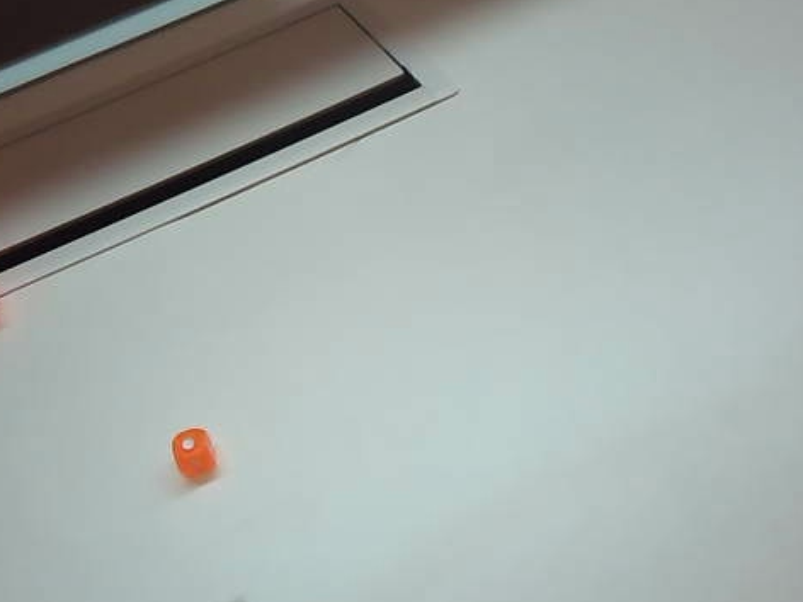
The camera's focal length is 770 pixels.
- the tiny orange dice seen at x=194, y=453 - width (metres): 0.013
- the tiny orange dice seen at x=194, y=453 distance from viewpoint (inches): 9.9
